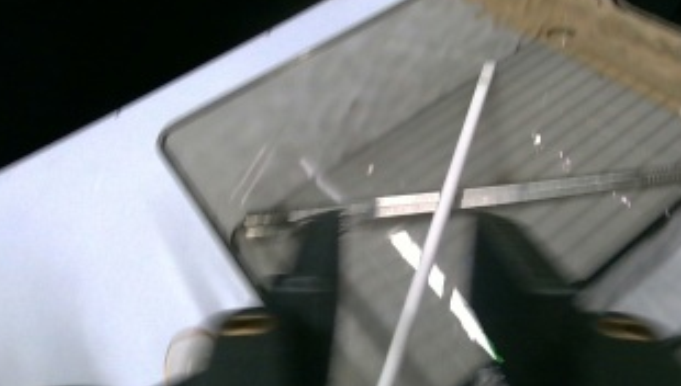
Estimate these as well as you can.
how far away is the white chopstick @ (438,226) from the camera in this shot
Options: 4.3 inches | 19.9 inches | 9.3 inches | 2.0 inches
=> 9.3 inches
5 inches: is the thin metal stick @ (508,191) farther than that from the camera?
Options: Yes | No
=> Yes
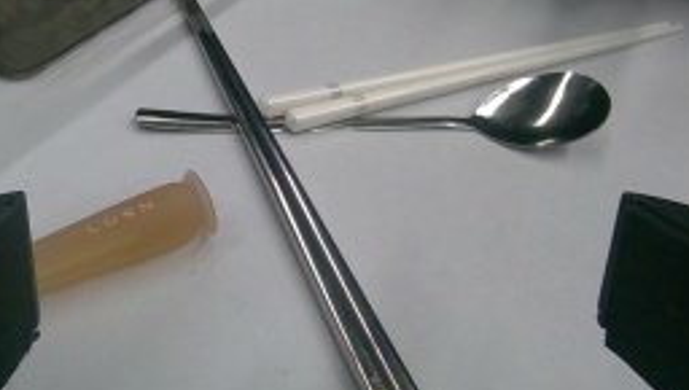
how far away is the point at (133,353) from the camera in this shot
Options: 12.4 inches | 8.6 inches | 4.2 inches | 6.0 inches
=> 6.0 inches
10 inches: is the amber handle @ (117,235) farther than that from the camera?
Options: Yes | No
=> No
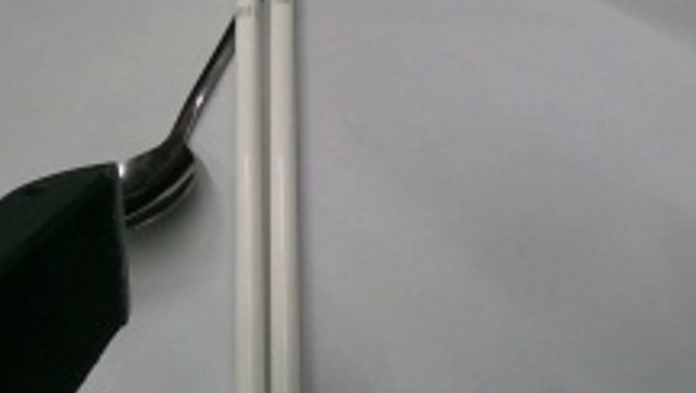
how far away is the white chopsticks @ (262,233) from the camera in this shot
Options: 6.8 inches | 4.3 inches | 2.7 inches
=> 6.8 inches
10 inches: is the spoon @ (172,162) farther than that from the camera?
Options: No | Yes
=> No
